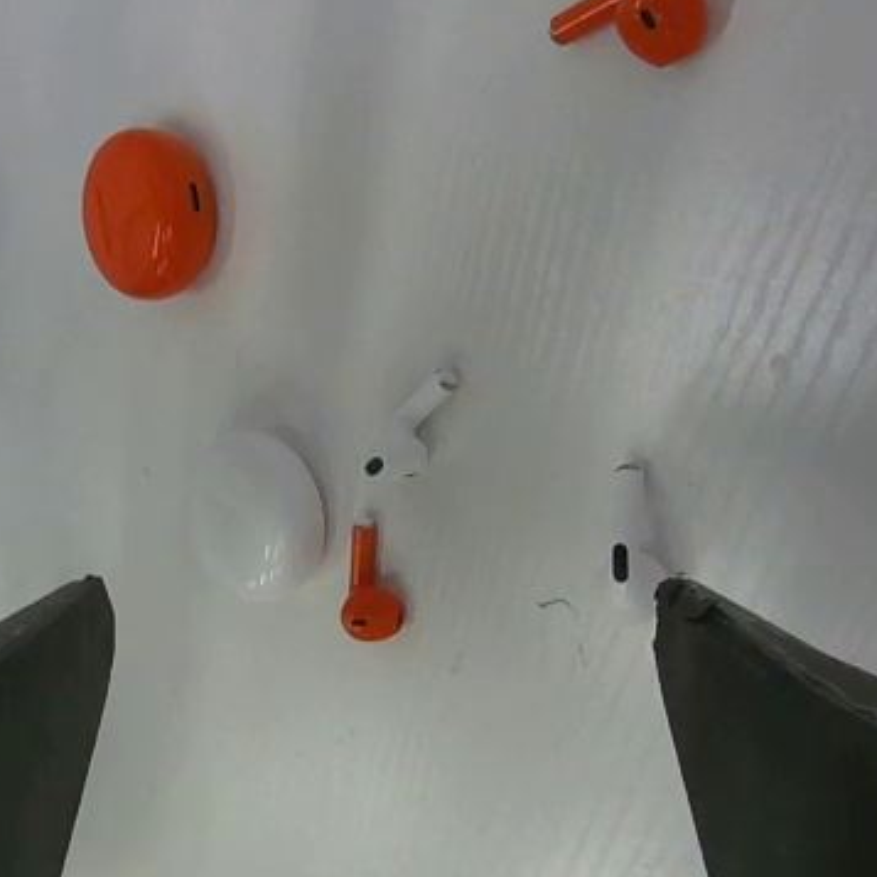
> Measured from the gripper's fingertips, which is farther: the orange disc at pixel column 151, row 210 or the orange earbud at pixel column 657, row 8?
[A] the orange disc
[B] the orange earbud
[A] the orange disc
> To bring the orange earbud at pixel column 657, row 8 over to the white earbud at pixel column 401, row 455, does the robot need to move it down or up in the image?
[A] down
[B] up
[A] down
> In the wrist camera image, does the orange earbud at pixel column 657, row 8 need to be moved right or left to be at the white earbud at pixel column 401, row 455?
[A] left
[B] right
[A] left
